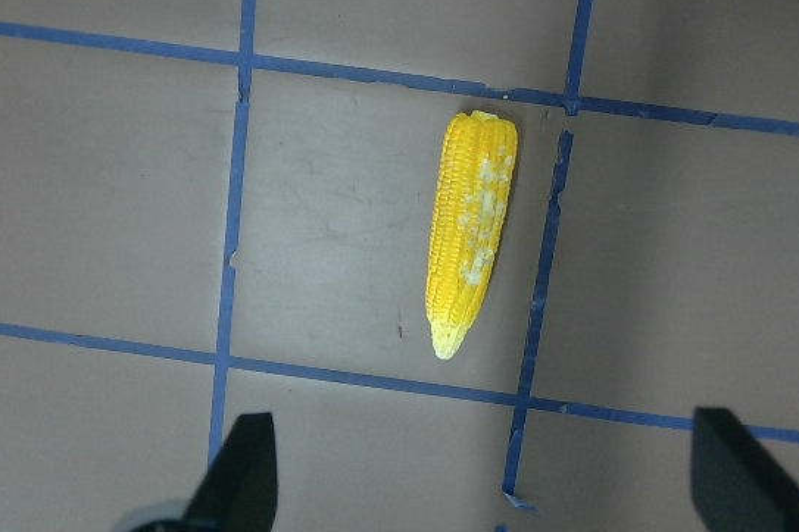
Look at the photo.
1. Please report the distance between the fingertips and the corn at (x=477, y=157). Roughly is fine.
31 centimetres
